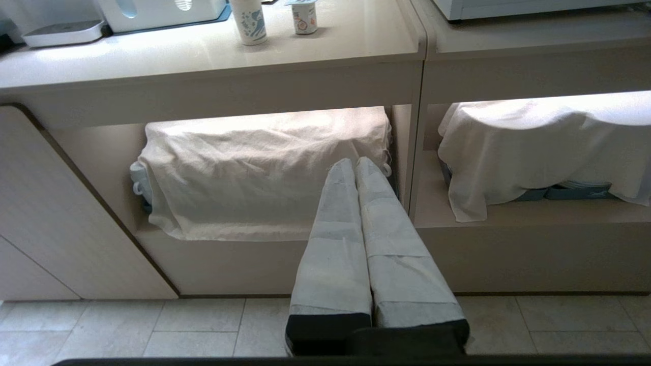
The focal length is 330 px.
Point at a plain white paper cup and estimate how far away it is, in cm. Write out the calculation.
Location: (252, 33)
Edge pixels: (236, 23), (263, 18)
Span in pixels = √((263 − 236)² + (23 − 18)²) = 27 px
True span ≈ 5.5 cm
Distance = focal length × true span ÷ span in pixels = 330 × 5.5 ÷ 27 = 67.2 cm
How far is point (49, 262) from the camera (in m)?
1.113
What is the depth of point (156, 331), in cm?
120.9
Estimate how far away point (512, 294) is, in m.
1.152
